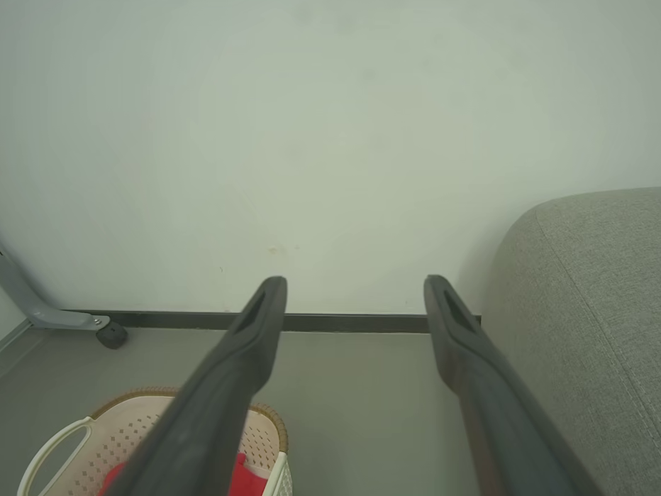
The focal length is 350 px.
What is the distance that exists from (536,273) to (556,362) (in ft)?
0.36

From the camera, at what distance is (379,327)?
0.71m

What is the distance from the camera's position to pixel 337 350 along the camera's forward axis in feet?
2.31

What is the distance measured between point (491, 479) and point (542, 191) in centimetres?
54.4

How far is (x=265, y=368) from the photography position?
3.63 inches

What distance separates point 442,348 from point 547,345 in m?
0.27

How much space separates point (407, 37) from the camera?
1.447ft

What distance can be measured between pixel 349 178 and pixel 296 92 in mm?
141

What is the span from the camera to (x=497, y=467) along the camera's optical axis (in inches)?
2.16

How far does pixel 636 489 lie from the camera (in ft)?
0.55

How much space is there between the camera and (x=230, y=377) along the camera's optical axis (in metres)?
0.08

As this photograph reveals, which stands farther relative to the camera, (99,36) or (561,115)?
(99,36)

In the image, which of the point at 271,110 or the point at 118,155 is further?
the point at 118,155

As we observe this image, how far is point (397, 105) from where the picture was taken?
487mm

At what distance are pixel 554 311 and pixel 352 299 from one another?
436 mm

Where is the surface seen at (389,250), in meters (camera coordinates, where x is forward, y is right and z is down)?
(0.617, 0.107, 0.004)

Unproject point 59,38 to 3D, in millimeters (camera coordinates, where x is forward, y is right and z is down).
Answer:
(549, -391, -303)

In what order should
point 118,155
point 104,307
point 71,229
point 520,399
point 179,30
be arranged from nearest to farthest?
point 520,399, point 179,30, point 118,155, point 71,229, point 104,307

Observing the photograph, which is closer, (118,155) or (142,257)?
(118,155)

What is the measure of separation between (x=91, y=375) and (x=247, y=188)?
0.55m

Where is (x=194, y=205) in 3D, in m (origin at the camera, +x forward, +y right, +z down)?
(0.656, -0.239, -0.075)

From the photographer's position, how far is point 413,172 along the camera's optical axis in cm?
53.2

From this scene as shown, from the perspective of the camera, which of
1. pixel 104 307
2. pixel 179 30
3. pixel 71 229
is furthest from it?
pixel 104 307
